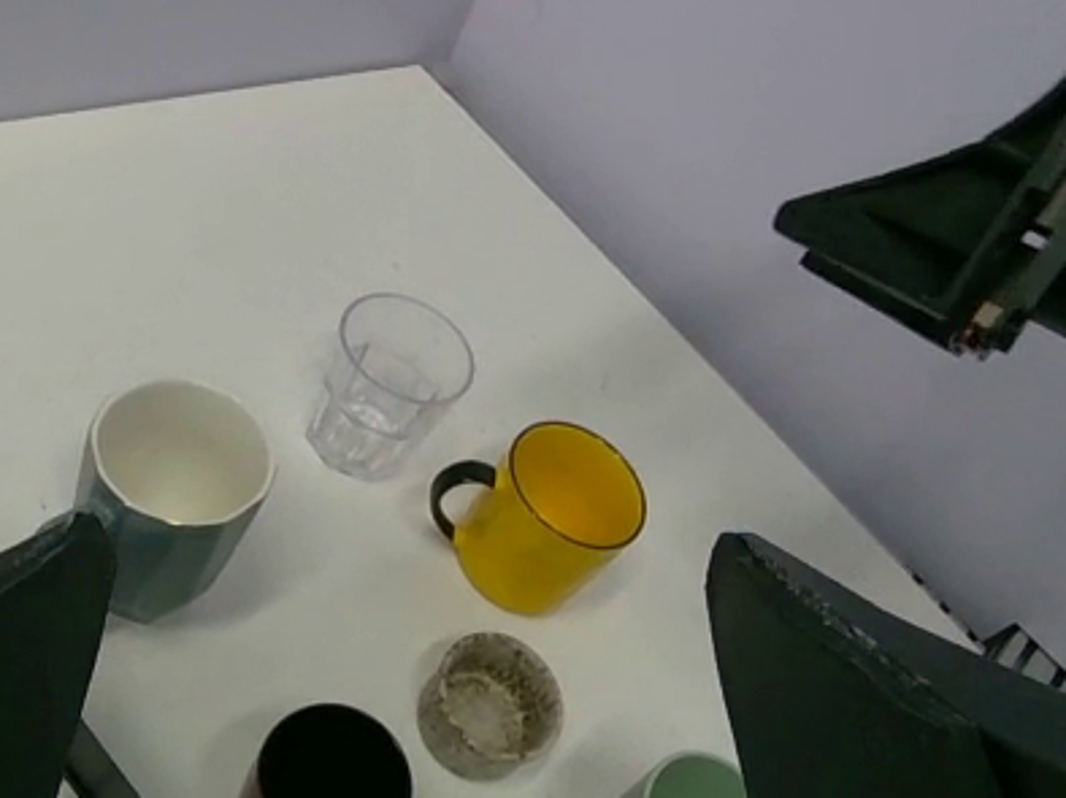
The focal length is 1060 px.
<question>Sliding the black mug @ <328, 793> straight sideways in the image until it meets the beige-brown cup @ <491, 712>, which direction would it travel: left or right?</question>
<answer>Right.</answer>
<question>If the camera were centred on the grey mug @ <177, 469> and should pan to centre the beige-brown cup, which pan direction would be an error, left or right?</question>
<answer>Left.</answer>
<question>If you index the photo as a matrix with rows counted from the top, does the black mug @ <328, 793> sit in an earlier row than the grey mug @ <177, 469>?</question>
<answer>No.</answer>
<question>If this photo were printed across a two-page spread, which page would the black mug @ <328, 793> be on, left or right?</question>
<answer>Left.</answer>
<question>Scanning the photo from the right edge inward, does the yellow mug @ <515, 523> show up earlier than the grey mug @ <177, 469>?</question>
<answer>Yes.</answer>
